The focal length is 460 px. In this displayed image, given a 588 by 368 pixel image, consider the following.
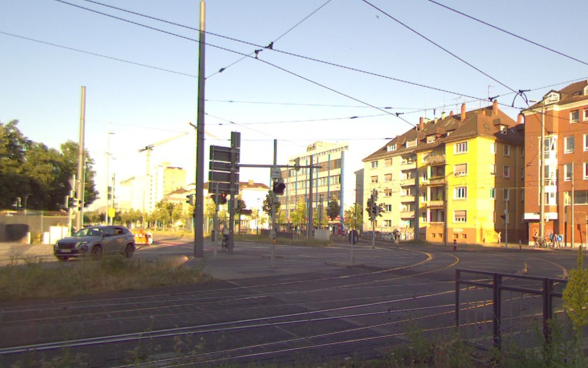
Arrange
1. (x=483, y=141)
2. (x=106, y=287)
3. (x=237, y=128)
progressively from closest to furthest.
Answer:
(x=106, y=287)
(x=237, y=128)
(x=483, y=141)

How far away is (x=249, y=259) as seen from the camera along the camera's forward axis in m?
19.2

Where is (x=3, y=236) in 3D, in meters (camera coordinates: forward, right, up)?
(39.04, -22.74, -4.07)

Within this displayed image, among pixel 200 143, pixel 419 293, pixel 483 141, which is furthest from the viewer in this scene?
pixel 483 141

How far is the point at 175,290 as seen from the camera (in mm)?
10308

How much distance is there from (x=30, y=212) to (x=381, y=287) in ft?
130

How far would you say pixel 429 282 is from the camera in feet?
37.9

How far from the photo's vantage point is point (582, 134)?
2039 inches

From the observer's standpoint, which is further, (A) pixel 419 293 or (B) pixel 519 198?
(B) pixel 519 198

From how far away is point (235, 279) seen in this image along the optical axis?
12.0 m

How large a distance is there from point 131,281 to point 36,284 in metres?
1.96

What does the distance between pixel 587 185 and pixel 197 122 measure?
46601mm

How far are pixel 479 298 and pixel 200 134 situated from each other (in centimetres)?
1964

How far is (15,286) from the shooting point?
10.1 m

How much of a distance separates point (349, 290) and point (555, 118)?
55.3m

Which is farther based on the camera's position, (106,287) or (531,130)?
(531,130)

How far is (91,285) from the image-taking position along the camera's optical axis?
10956mm

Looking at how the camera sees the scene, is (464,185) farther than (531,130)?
Yes

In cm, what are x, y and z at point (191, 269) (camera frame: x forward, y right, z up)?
(1311, -282, -229)

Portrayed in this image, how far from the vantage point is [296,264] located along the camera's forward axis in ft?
52.7

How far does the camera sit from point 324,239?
39.1m

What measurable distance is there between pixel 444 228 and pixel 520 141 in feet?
58.3

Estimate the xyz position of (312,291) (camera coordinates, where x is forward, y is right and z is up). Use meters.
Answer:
(9.81, 0.40, -2.23)
